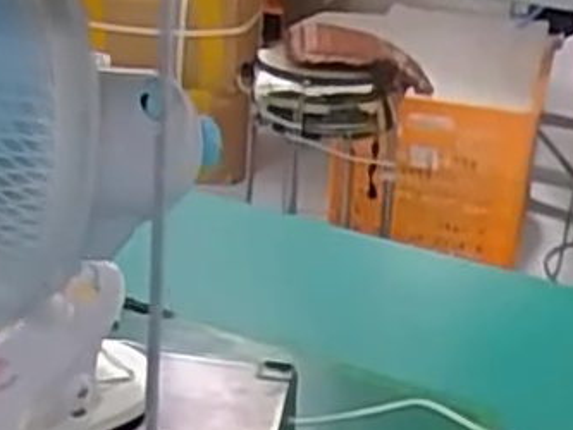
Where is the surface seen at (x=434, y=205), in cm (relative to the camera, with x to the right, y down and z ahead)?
(35.1, -2.3, 276.8)

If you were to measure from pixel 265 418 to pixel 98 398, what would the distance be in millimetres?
111

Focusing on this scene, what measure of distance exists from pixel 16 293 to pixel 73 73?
16.5 cm

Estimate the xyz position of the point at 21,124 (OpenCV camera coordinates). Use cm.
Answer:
(-12.1, -4.1, 52.4)

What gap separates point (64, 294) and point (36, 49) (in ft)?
0.751

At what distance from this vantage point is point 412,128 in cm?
265.0

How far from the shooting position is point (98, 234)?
0.650m

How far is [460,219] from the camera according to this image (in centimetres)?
279.0

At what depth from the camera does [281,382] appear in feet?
2.617

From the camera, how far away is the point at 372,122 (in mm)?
2344

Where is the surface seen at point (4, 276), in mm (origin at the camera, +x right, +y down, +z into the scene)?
(-156, 34, 632)

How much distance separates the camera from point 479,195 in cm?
276.4

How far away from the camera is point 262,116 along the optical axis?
240.2cm

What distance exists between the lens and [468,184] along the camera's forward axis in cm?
274.2

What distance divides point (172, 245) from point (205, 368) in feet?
0.604

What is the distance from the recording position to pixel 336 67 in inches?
90.45
